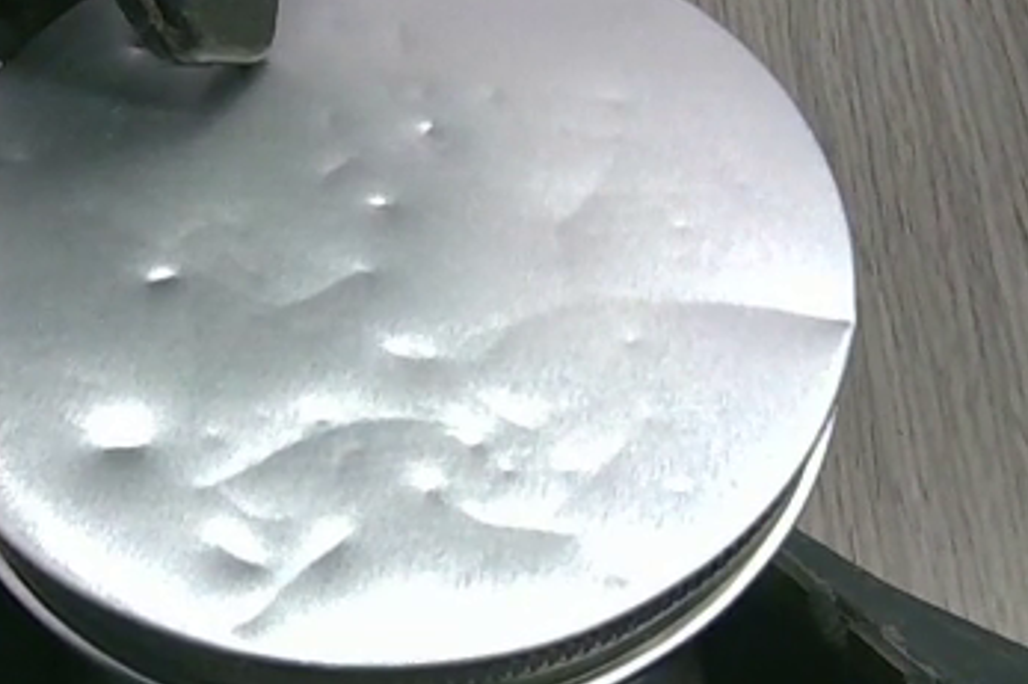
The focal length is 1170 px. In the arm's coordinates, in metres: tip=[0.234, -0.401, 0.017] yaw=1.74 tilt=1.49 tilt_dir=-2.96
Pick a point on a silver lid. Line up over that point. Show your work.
Silver lid: at (395, 347)
Spot straight below the gripper: (388, 518)
Offset right in the image ~ 0.004 m
Offset up in the image ~ -0.016 m (as if seen from straight overhead; perspective puts the point's pixel above the landing spot)
Image right, in the arm's axes = (cos(yaw), sin(yaw)) = (cos(1.74), sin(1.74)) = (-0.168, 0.986)
Image up, in the arm's axes = (-sin(yaw), cos(yaw)) = (-0.986, -0.168)
Move = offset right * image right + offset up * image up = 0.004 * (-0.168, 0.986) + (-0.016) * (-0.986, -0.168) = (0.015, 0.007) m
New position = tip + move = (0.234, -0.401) + (0.015, 0.007) = (0.249, -0.394) m
Length of the move = sqrt(0.015**2 + 0.007**2) = 0.017 m
Lined up to begin with (within 0.02 m)? 0.017 < 0.02, so yes
